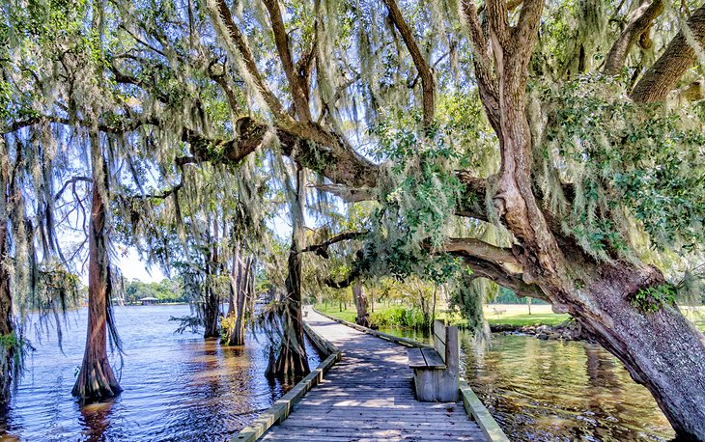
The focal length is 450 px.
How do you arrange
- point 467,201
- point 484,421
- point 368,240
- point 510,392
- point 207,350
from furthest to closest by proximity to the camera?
point 207,350 > point 510,392 > point 368,240 > point 467,201 > point 484,421

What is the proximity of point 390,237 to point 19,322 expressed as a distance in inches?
237

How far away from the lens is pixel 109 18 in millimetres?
6199

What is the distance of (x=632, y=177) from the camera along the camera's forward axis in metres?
4.18

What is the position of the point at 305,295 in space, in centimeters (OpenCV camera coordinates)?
(-116, 185, 1102)

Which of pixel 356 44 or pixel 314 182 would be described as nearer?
pixel 356 44

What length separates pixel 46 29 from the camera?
4.73 meters

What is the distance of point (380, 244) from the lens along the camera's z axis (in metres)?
6.12

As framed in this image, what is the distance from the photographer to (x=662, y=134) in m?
4.49

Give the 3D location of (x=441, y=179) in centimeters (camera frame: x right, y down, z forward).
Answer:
(94, -44, 471)

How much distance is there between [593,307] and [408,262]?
2042mm

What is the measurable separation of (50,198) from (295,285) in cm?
431

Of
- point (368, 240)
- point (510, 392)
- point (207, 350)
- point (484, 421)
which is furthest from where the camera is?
point (207, 350)

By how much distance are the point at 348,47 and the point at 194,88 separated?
7.73ft

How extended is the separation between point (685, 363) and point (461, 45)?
465 cm

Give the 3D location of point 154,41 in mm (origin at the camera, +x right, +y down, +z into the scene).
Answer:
(-2702, -2452, 6066)

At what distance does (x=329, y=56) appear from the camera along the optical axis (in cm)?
533

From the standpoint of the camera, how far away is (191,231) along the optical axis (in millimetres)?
8617

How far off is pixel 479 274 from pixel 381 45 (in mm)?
3424

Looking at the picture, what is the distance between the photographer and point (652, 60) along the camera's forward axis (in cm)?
645

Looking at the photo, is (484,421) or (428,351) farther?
(428,351)

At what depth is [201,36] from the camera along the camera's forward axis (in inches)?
238

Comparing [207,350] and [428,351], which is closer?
[428,351]
